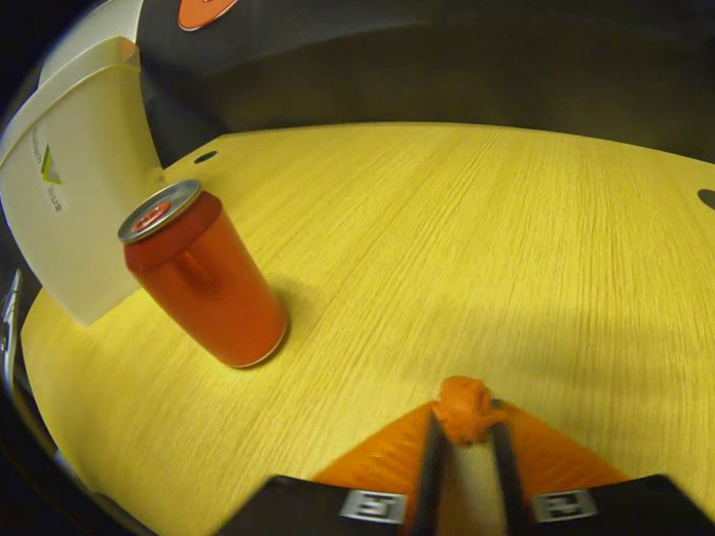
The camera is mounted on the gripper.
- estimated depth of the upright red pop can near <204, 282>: 15.1 cm
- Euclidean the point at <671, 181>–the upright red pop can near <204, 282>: 45.1 cm
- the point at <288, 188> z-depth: 37.8 cm
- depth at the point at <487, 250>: 22.7 cm
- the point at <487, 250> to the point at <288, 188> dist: 25.3 cm
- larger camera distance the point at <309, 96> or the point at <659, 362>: the point at <309, 96>
